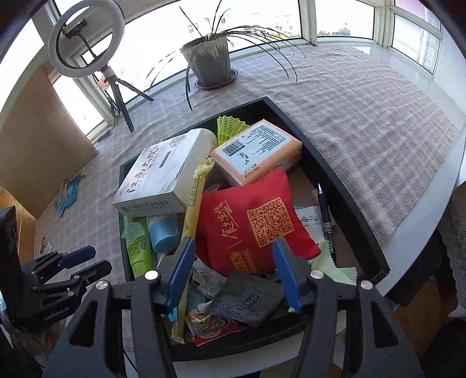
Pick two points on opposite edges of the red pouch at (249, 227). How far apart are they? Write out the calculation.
True span: about 9.2 cm
Edges: (235, 186), (265, 273)
Span in pixels = sqrt((265 - 235)^2 + (273 - 186)^2) = 92 px
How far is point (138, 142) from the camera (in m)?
0.410
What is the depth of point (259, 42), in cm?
53.3
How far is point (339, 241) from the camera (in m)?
0.209
